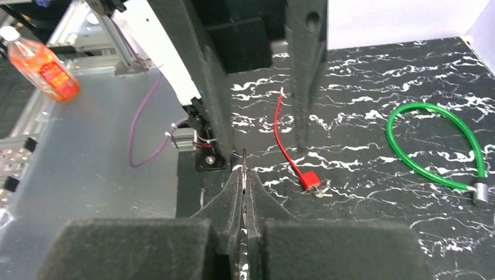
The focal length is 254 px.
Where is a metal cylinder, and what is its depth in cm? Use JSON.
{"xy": [480, 193], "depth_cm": 48.3}
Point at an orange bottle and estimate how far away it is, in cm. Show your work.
Pixel: (44, 66)
Edge pixels: (24, 75), (49, 50)
Size in the image = sqrt((49 - 24)^2 + (75 - 50)^2) = 35 px
Physical size: about 8.7 cm
Depth = focal length * physical size / size in the image = 254 * 8.7 / 35 = 63.1 cm
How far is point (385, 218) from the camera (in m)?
0.488
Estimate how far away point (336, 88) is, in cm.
67.6
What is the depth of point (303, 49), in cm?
14.2
